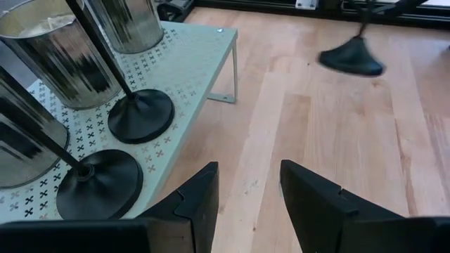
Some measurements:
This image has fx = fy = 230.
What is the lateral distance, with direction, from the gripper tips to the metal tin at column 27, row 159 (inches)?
Left by 7 in
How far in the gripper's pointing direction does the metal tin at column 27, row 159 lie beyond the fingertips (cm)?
7 cm
